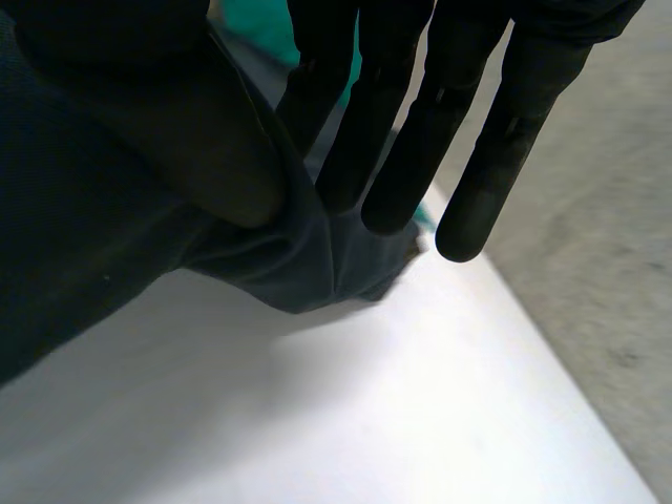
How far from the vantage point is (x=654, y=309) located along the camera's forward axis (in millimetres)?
510

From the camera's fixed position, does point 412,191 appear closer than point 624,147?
Yes

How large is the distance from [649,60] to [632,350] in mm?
377

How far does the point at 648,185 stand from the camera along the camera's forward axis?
0.525m

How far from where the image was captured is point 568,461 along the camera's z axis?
1.247 feet

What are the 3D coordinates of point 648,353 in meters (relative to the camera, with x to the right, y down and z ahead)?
(0.395, 0.131, 0.512)

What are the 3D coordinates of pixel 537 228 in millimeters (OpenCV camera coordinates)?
(301, -30, 606)

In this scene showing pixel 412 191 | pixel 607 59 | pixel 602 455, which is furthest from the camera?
pixel 607 59

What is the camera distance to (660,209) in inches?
20.26

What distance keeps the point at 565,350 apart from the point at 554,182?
239 millimetres

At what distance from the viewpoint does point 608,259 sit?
54.6 centimetres

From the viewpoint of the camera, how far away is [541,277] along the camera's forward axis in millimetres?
598

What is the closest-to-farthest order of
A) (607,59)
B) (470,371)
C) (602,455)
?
(470,371)
(602,455)
(607,59)

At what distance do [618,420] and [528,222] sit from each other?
0.285m

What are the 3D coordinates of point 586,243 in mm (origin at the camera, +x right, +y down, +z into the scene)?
(349, -8, 564)

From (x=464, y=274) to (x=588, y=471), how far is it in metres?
0.232

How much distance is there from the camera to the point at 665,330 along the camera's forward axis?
50.3 cm

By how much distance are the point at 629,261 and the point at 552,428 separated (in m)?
0.265

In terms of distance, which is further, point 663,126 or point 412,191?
point 663,126

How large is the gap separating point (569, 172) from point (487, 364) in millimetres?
351

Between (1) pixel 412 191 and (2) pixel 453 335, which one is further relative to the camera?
(2) pixel 453 335

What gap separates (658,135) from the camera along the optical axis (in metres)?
0.522

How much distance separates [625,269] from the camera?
53.4cm
